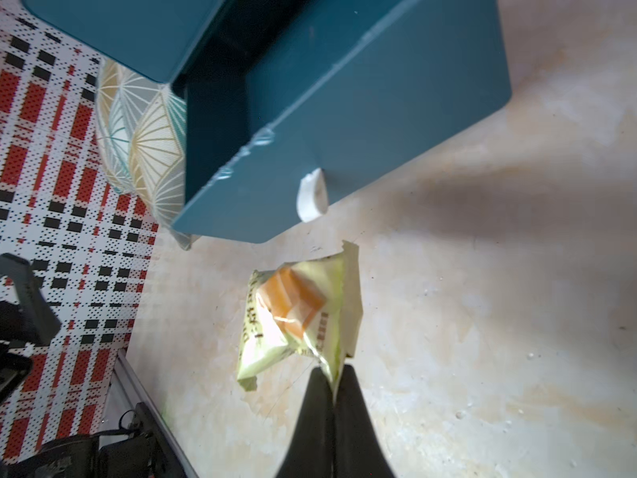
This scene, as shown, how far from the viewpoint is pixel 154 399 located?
18.53 inches

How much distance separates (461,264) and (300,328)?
14.2 cm

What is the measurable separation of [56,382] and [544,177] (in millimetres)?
864

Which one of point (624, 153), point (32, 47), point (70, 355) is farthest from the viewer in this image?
point (70, 355)

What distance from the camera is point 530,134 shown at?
0.559 feet

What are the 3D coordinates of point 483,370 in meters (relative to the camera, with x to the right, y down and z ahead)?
(0.104, 0.077, 0.165)

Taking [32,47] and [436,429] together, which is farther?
[32,47]

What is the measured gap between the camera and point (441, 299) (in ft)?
0.62

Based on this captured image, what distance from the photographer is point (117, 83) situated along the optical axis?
357mm

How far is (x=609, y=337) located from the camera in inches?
5.16

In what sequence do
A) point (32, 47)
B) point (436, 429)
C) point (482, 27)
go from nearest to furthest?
1. point (482, 27)
2. point (436, 429)
3. point (32, 47)

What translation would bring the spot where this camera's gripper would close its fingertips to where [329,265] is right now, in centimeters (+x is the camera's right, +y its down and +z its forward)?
(0.0, -4.0, 0.8)

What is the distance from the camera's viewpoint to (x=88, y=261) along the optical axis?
60.2 cm

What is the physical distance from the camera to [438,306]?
190 millimetres

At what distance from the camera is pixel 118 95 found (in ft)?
1.17

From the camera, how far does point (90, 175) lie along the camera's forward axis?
59.5cm

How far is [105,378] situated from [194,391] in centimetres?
41.2

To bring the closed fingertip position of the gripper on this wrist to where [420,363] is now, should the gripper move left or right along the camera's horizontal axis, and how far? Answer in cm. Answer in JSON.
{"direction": "right", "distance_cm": 6.9}

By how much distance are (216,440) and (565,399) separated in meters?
0.35

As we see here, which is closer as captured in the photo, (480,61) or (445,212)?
(480,61)

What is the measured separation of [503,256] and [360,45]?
151 millimetres

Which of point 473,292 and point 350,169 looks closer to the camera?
point 350,169

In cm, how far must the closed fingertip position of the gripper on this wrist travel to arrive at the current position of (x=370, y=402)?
14.0

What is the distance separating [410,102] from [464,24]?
31 millimetres

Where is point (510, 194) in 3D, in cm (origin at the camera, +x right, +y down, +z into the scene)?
(12.8, -2.7, 17.2)

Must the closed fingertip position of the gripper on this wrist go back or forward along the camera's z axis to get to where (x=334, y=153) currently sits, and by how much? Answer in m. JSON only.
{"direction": "forward", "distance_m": 0.038}

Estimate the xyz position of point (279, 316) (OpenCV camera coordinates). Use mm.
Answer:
(-14, 27, 100)
